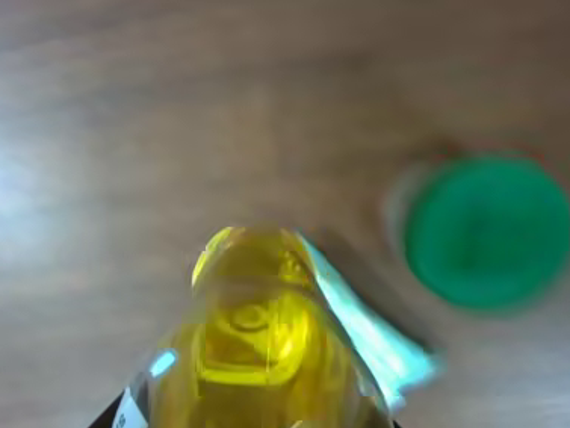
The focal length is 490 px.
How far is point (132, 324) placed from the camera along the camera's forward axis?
0.993ft

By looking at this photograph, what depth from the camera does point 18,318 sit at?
11.98 inches

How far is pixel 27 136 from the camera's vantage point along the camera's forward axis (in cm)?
28.9

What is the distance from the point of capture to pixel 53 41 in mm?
282

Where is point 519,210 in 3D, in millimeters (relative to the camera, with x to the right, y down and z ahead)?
(90, -1, 197)

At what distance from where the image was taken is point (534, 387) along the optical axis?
301 millimetres

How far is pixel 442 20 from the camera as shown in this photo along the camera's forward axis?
0.276m

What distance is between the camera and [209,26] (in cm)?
27.9

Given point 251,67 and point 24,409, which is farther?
point 24,409

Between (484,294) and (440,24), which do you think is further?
(440,24)

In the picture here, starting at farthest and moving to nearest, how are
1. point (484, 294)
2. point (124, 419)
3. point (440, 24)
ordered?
point (440, 24), point (484, 294), point (124, 419)

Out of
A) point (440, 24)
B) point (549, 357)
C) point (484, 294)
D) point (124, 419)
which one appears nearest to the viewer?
point (124, 419)

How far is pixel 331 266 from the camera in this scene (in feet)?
0.967

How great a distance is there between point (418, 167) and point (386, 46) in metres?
0.069

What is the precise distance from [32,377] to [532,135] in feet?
1.120

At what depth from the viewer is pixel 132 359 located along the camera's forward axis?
1.003ft

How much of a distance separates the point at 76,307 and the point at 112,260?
0.133 ft

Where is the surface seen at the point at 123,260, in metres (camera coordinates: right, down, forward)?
(-0.101, 0.029, 0.298)

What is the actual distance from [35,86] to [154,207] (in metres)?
0.102

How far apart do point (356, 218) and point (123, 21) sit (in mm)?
176

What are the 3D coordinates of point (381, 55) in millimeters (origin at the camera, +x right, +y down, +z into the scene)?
(53, -88, 279)

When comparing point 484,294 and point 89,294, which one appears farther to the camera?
point 89,294

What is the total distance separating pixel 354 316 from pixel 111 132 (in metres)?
0.180
